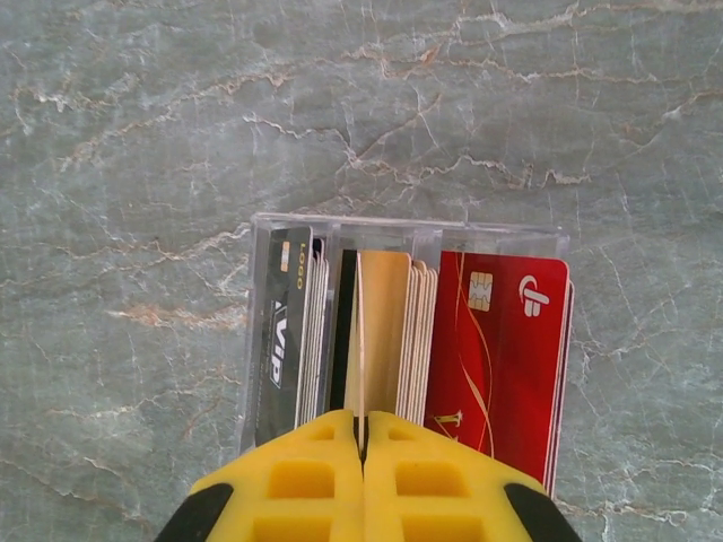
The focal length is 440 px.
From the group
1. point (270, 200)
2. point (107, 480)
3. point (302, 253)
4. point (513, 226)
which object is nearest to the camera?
point (302, 253)

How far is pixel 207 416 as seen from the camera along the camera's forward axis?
21.1 centimetres

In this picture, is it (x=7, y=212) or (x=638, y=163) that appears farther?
(x=7, y=212)

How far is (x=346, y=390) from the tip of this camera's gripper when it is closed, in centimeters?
5.6

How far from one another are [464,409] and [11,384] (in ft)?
0.827

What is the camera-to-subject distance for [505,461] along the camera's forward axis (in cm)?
11.9

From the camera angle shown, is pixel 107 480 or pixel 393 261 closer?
pixel 393 261

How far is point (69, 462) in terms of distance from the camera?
232 millimetres

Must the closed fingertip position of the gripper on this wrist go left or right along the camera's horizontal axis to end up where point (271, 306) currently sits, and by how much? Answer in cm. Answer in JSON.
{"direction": "left", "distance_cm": 3.6}

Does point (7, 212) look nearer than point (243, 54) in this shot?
No

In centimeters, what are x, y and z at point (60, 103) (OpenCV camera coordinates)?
(-16.3, -8.8, 23.3)

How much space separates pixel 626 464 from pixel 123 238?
0.246 m

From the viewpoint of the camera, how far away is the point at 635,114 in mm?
166

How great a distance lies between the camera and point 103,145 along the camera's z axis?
226 mm

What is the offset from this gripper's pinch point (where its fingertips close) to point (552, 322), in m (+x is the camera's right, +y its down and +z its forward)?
(0.046, -0.021, 0.017)

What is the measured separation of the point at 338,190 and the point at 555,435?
12.9cm

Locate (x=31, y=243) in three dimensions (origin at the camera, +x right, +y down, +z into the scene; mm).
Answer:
(-183, -13, 238)

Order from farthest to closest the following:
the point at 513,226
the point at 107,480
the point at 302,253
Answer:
the point at 107,480 → the point at 513,226 → the point at 302,253

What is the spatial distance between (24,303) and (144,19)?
164 mm

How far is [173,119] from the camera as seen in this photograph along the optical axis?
0.708 feet

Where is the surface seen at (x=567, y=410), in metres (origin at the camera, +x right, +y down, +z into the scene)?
(0.079, 0.056, 0.172)

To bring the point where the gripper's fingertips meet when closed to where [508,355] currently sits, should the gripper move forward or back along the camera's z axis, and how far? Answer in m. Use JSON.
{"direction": "forward", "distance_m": 0.027}

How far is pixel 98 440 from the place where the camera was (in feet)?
0.746

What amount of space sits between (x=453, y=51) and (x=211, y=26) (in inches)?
4.60

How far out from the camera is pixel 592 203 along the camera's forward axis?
0.556 ft

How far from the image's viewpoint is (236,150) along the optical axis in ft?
0.679

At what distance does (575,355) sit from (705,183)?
0.078 metres
